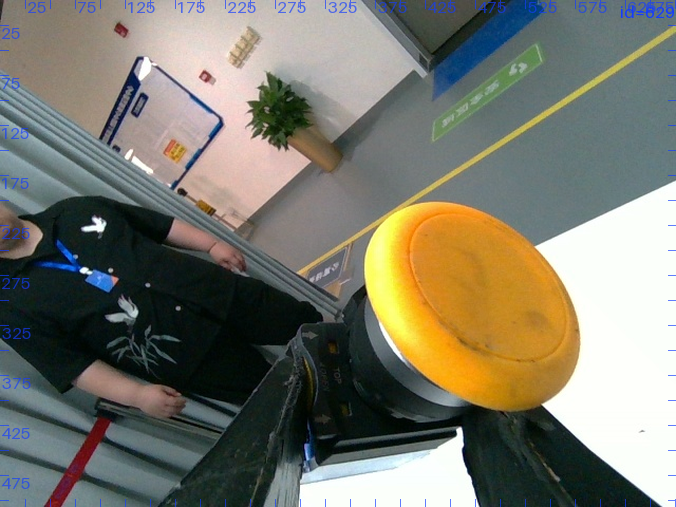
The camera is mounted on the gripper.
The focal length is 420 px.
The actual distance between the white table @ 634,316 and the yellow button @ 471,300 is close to 0.41 m.
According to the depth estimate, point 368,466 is 0.10 m from the camera.
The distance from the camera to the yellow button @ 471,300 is 0.07 m.
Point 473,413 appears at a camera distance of 0.08 m.
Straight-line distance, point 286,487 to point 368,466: 0.03 m.
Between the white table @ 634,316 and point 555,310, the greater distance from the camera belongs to the white table @ 634,316.
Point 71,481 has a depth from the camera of 1.30 m.
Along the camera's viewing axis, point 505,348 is 0.06 m out.
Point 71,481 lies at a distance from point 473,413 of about 1.64 m.
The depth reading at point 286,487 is 0.07 m.
